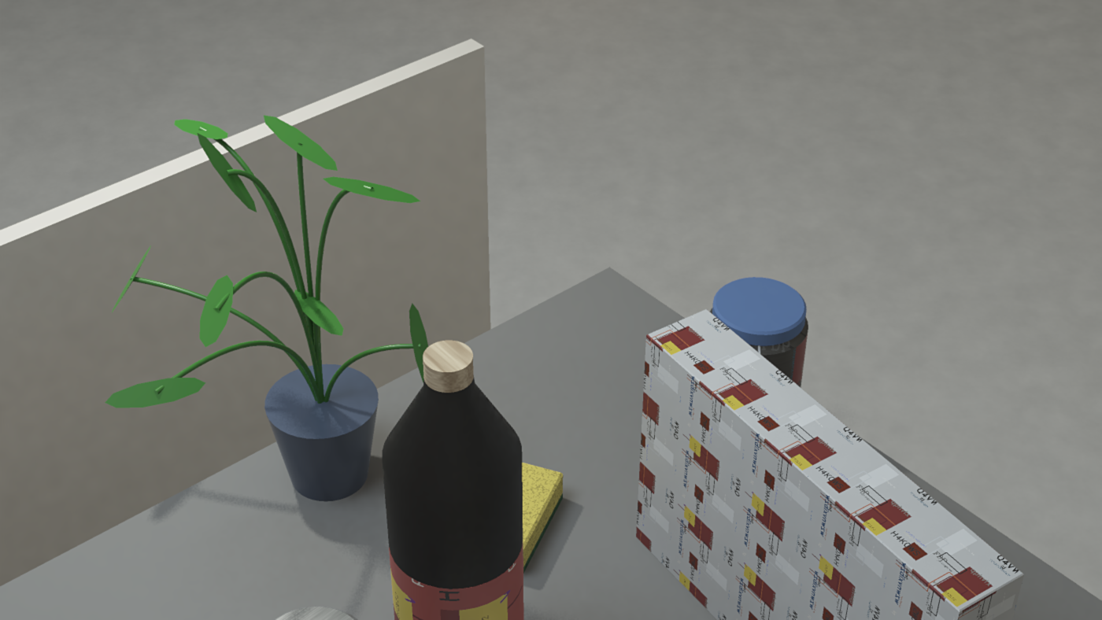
**Give the depth of the surface at (286,403) relative to the camera. In feet, please. Just the number.**
4.3

**Identify whichever of the bottle near (454,499) and the surface at (273,378) lies farther from the camera.**
surface at (273,378)

**In terms of distance to the camera, which is greater: the box near (791,500) or the surface at (615,363)?**
surface at (615,363)

**Could you estimate how far the surface at (246,101) is from the camera in feet? Just the number.**
10.0

**Tell me the distance from the camera to the surface at (660,484). In feet, please. Just the number.**
4.1

**In this picture, how far from the camera is the surface at (758,317) in feet? Just the number.**
4.4

**Under 10 feet from the camera, the surface at (536,492)?**
yes

